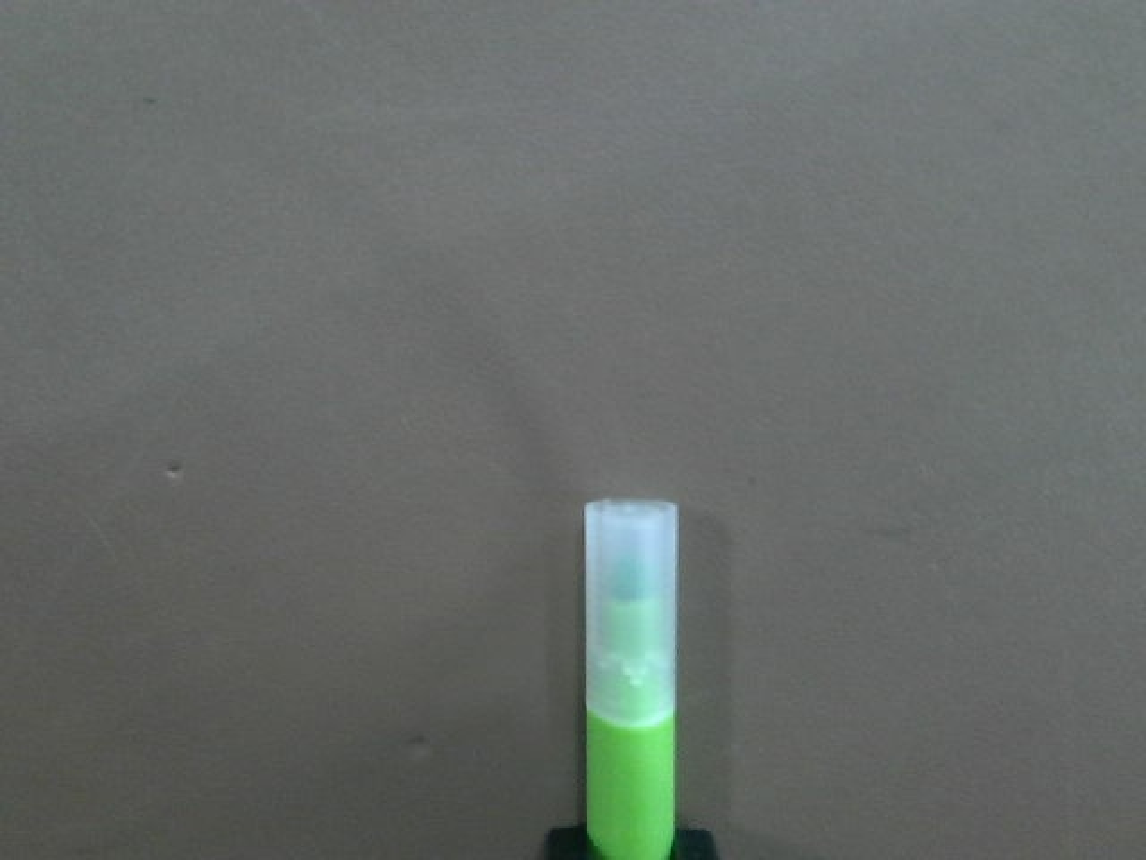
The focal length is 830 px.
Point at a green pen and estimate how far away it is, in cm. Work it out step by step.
Location: (631, 533)
Edge pixels: (586, 679), (674, 679)
Apparent size = 674 - 586 = 88 px
Physical size ≈ 1.5 cm
Depth = focal length * physical size / apparent size = 830 * 1.5 / 88 = 14.1 cm
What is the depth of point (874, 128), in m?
0.143
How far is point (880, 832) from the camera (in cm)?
15.5
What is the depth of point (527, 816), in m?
0.154
